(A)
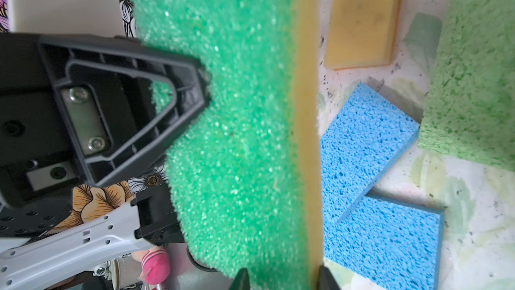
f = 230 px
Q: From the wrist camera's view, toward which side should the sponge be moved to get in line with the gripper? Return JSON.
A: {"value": "left"}
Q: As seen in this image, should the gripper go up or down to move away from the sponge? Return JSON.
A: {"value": "down"}
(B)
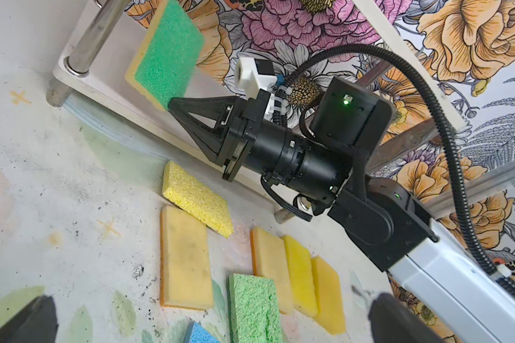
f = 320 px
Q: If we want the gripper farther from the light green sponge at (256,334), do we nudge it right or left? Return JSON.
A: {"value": "left"}
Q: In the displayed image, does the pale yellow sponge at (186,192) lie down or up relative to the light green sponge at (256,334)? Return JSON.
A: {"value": "up"}
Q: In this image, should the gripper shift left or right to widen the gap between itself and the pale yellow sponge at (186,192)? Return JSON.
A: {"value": "right"}
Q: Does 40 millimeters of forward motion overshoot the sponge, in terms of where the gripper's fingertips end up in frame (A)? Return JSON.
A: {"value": false}
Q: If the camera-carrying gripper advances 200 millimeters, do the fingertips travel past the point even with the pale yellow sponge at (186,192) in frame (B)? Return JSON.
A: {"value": false}
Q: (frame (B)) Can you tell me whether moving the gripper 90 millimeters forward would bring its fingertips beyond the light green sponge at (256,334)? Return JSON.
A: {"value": false}
